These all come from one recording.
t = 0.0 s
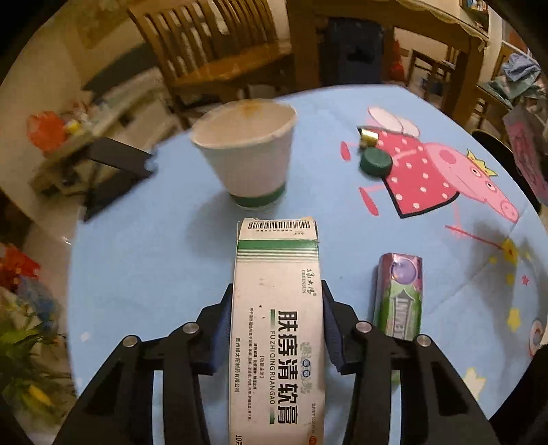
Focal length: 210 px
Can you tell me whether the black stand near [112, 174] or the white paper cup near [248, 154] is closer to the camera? Between the black stand near [112, 174] and the white paper cup near [248, 154], the one closer to the camera is the white paper cup.
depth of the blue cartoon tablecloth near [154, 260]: Seen from the camera, the blue cartoon tablecloth near [154, 260] lies at a depth of 15.9 centimeters.
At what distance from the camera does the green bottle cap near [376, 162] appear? The distance between the lens and the green bottle cap near [376, 162] is 16.5 centimeters.
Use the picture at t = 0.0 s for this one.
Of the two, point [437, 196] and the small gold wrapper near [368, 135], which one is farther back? Comparing point [437, 196] with the small gold wrapper near [368, 135], the object at greater depth is the small gold wrapper near [368, 135].
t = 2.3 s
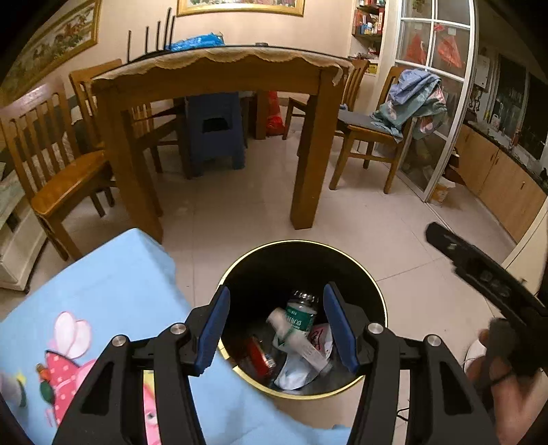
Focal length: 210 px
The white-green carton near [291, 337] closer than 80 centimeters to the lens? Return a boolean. True
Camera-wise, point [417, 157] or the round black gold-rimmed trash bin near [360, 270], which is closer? Looking at point [417, 157] and the round black gold-rimmed trash bin near [360, 270], what sits nearer the lens is the round black gold-rimmed trash bin near [360, 270].
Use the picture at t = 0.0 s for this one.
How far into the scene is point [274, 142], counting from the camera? The camera is separated from point [274, 142] by 11.4 centimeters.
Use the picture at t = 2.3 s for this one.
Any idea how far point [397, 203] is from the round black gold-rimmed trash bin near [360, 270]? Point [397, 203] and the round black gold-rimmed trash bin near [360, 270] sit about 120.7 centimeters from each other.
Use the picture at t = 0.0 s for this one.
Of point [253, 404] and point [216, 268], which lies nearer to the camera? For point [253, 404] versus point [216, 268], closer to the camera is point [253, 404].
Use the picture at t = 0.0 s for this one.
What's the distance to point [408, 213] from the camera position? Point [408, 213] sits 14.7 centimeters from the camera.
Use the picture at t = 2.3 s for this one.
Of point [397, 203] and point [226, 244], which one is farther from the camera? Of the two, point [226, 244] and point [397, 203], the farther is point [397, 203].
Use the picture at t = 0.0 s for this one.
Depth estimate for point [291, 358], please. The photo places point [291, 358] at a depth of 8.2 centimeters.
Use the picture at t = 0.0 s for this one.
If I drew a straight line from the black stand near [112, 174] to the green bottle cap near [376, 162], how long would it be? Measured point to point, the black stand near [112, 174] and the green bottle cap near [376, 162] are 32.7 centimeters apart.
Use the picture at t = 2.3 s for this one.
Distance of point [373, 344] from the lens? The range from the camera to point [373, 344] is 6.2 centimeters.
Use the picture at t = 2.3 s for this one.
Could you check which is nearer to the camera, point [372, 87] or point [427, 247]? Comparing point [372, 87] with point [427, 247], the nearer to the camera is point [427, 247].
